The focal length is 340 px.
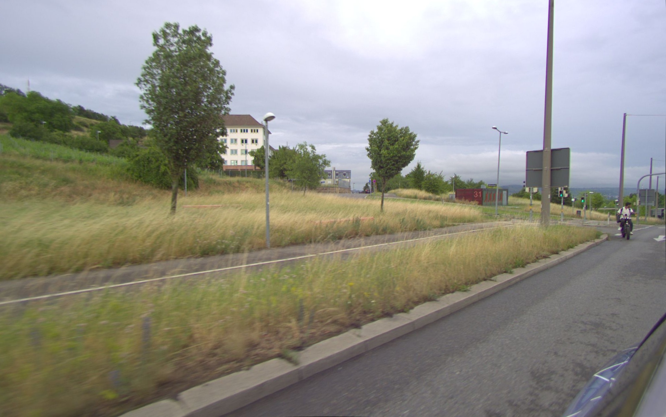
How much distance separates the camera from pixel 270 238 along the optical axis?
11217mm

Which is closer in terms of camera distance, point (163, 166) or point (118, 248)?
point (118, 248)

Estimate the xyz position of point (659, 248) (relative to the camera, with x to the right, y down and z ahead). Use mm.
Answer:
(11128, 1437, 11563)

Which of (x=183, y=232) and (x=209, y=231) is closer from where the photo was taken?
(x=183, y=232)

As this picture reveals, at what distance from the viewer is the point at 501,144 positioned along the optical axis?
33.7m

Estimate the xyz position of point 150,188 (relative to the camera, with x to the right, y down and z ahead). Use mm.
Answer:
(-17604, -1486, 34104)

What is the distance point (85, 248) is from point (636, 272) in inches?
501

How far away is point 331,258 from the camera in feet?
26.2

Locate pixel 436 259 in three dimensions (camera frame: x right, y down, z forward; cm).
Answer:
(237, 116, 757)

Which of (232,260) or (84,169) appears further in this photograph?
(84,169)

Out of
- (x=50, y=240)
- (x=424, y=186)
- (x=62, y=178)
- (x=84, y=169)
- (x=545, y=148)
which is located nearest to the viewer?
(x=50, y=240)

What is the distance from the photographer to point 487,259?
7602 millimetres

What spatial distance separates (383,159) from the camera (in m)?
21.1

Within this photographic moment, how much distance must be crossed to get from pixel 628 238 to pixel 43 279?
20.9 m

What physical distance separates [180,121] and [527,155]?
1637cm

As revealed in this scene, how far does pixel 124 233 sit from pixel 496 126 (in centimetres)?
3276

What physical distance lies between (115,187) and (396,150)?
25.3 metres

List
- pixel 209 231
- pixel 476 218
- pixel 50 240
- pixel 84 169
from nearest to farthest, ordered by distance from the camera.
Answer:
pixel 50 240, pixel 209 231, pixel 476 218, pixel 84 169

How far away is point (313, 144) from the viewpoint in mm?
38268

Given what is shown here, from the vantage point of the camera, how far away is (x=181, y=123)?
1187cm

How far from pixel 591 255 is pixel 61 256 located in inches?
552

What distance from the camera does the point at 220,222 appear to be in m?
11.0

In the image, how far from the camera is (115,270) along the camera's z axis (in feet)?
25.1
